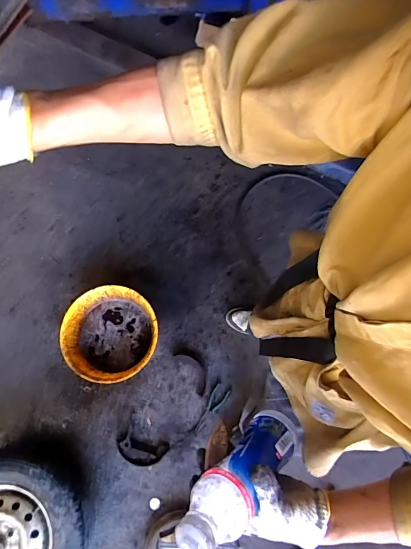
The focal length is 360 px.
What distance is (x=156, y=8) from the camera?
60.5cm

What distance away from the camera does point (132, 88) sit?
0.34 meters

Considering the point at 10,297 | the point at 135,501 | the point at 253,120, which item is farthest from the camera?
the point at 10,297

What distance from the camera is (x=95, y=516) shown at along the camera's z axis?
128.4 centimetres

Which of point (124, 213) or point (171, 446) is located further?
point (124, 213)

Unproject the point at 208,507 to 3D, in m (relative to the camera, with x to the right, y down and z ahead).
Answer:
(0.003, 0.242, 0.377)

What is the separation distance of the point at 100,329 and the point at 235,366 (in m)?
0.56

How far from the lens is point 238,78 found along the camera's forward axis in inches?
13.48

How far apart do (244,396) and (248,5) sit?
4.012ft

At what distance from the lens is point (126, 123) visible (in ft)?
1.16

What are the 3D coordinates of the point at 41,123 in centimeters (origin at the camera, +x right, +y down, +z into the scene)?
(-14.6, -13.4, 32.3)

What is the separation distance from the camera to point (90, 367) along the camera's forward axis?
1387 millimetres

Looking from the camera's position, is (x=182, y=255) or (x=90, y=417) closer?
(x=90, y=417)

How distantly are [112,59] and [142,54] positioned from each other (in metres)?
0.16

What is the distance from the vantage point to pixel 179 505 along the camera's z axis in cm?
134.1

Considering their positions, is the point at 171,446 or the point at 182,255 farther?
the point at 182,255

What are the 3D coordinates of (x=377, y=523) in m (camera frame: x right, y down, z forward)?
(0.193, 0.279, 0.406)

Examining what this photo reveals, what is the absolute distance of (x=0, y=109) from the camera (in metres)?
0.30

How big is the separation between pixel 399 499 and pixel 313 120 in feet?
1.36

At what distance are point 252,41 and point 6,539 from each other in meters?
1.52

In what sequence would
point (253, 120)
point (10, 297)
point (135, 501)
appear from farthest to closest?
1. point (10, 297)
2. point (135, 501)
3. point (253, 120)

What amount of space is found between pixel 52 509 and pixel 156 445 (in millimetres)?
384

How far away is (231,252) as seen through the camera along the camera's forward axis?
1567mm
